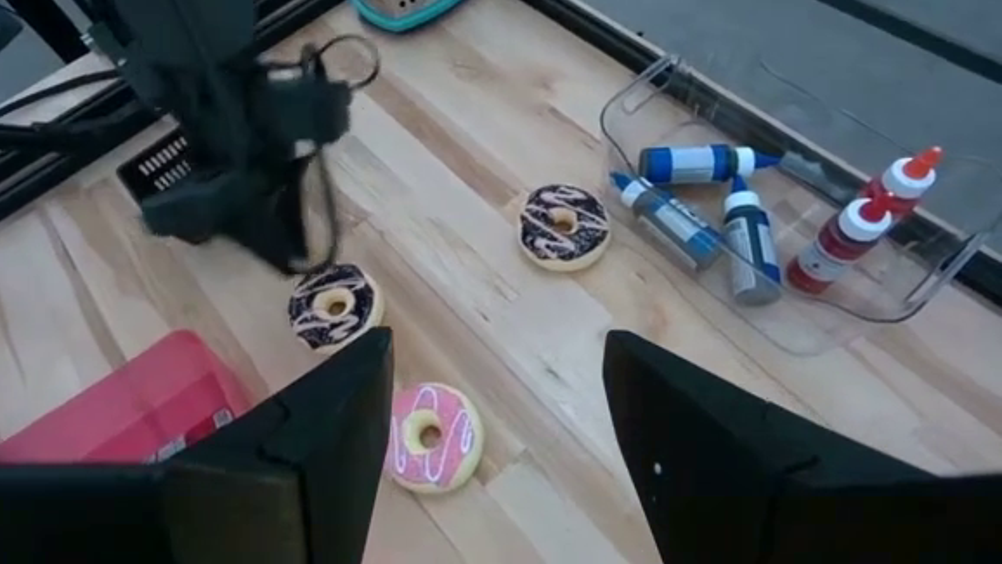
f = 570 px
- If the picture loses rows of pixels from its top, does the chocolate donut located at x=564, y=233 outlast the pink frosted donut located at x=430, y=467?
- no
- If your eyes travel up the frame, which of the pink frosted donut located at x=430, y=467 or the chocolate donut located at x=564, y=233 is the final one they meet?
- the chocolate donut
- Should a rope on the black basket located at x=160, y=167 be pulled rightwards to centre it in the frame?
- yes
